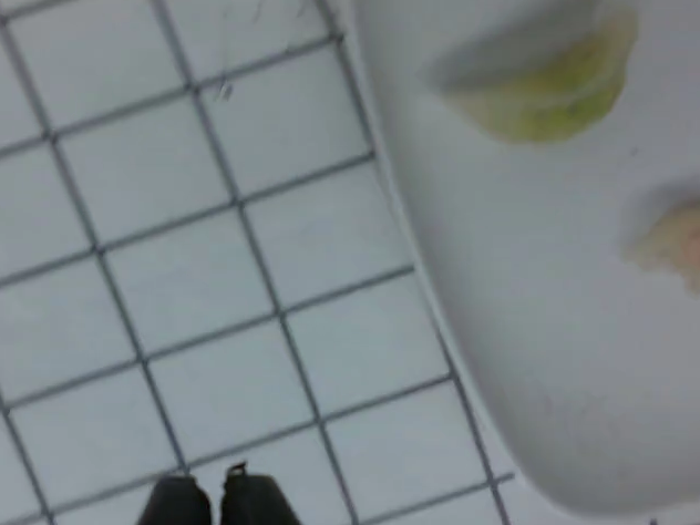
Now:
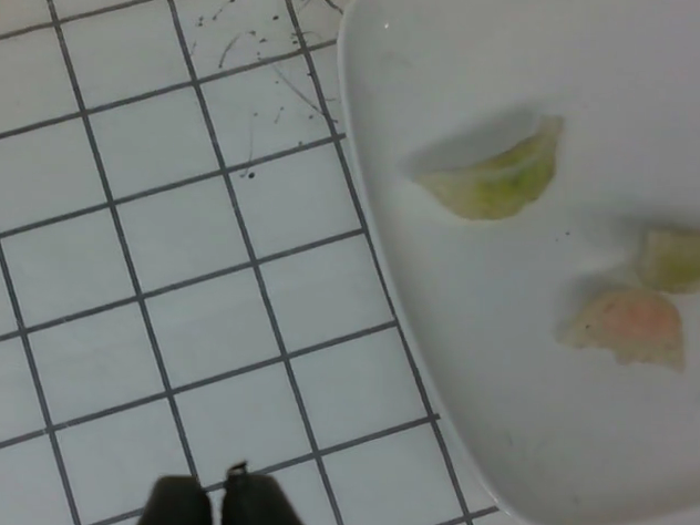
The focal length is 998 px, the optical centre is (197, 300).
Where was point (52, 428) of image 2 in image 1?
[5, 405]
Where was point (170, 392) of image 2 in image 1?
[142, 360]
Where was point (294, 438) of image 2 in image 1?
[291, 404]
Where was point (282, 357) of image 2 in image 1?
[276, 313]
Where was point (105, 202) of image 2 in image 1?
[41, 134]
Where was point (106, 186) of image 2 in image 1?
[41, 114]
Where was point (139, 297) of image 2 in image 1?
[96, 251]
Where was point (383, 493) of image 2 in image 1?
[393, 466]
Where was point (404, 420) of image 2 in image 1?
[423, 378]
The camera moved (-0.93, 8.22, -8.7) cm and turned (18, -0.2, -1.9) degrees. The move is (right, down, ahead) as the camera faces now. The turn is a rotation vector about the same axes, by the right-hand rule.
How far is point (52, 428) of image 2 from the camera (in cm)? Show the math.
In image 1: (5, 405)
Lens distortion: small
With the camera's turn undone = (5, 405) rotated by (-18, 0.2, 1.9) degrees = (-17, 737)
Disparity in y = 737 - 428 = 309 px
Pixels from centre = 737 - 300 = 437 px
Depth = (focal length * move down - pixels from centre * move ahead) / disparity = (998 * 8.22 - 437 * (-8.7)) / 309 = (8203.56 - (-3801.9)) / 309 = 12005.46 / 309 = 38.9 cm
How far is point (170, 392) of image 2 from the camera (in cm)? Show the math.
In image 1: (142, 360)
Lens distortion: small
With the camera's turn undone = (142, 360) rotated by (-18, 0.2, 1.9) degrees = (134, 690)
Disparity in y = 690 - 392 = 298 px
Pixels from centre = 690 - 300 = 390 px
Depth = (focal length * move down - pixels from centre * move ahead) / disparity = (998 * 8.22 - 390 * (-8.7)) / 298 = (8203.56 - (-3393)) / 298 = 11596.56 / 298 = 38.9 cm
